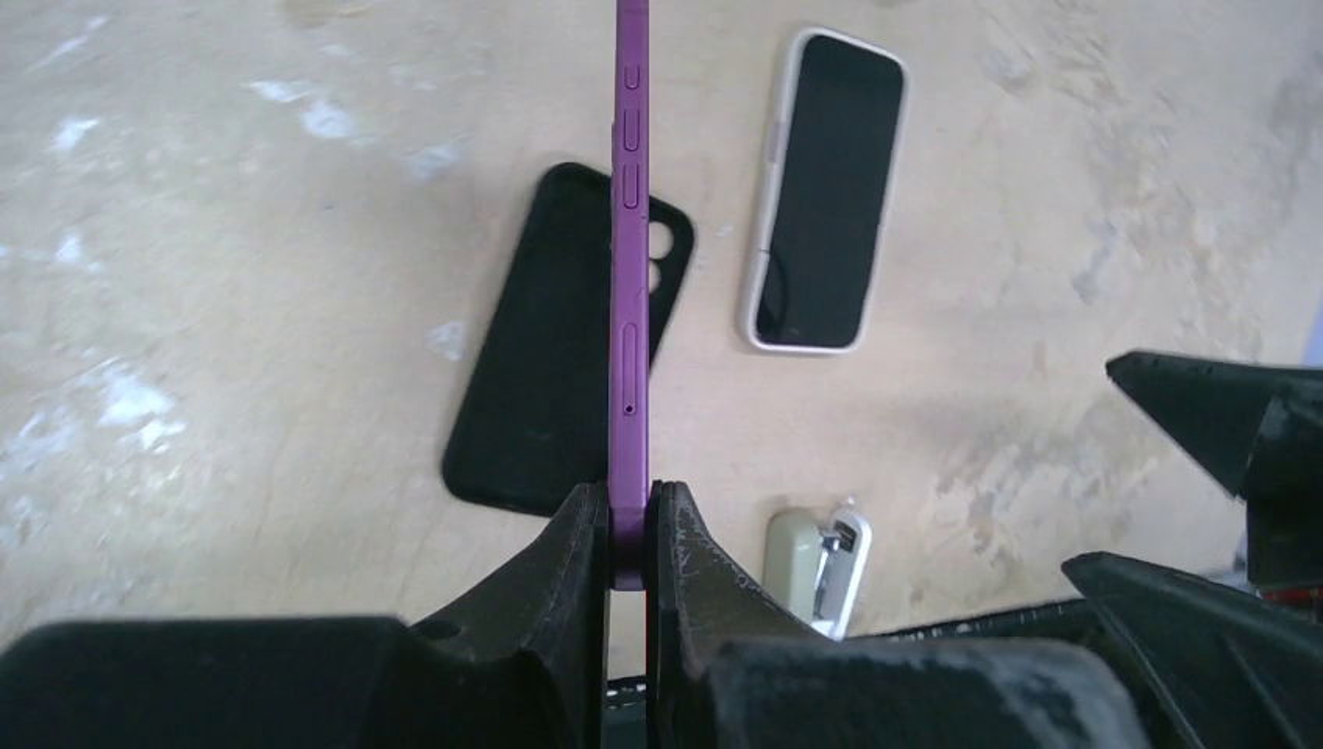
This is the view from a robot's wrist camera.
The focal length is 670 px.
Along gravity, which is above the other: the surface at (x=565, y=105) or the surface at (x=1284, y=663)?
the surface at (x=1284, y=663)
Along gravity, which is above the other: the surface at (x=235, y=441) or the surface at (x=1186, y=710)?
the surface at (x=1186, y=710)
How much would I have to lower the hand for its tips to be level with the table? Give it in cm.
about 15.9 cm
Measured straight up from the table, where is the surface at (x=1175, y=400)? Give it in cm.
about 16.1 cm
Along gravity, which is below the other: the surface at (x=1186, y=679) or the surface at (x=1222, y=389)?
the surface at (x=1222, y=389)
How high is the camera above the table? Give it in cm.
about 28.5 cm
